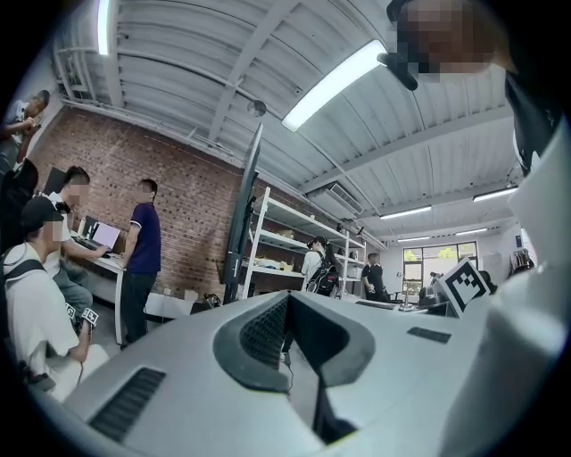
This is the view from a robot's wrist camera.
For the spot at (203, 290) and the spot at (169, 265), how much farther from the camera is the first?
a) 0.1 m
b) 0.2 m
b) 0.2 m
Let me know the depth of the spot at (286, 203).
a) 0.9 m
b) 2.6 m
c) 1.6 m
b) 2.6 m
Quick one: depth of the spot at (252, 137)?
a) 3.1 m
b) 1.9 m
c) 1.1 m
b) 1.9 m
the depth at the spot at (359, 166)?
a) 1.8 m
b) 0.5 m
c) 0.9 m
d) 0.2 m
a) 1.8 m
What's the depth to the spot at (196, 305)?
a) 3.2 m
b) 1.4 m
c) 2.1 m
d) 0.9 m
d) 0.9 m
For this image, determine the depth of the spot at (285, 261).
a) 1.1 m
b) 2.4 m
b) 2.4 m
